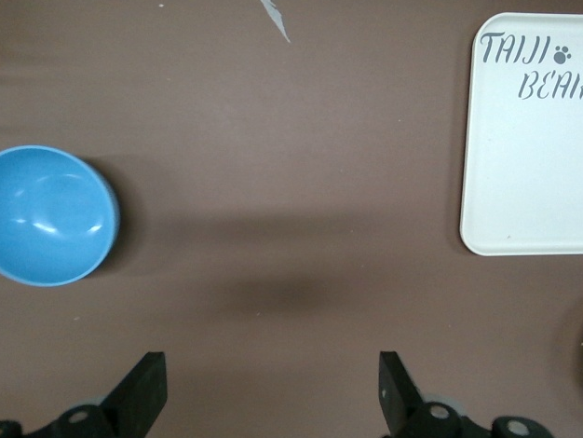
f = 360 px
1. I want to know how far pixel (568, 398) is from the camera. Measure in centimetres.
46.0 centimetres
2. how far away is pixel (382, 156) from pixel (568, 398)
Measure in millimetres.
405 millimetres
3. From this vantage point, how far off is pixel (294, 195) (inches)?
15.8 inches
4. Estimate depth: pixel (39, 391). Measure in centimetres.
41.8 centimetres
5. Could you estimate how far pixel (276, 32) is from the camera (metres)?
0.375 metres
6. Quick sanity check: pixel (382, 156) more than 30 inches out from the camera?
No
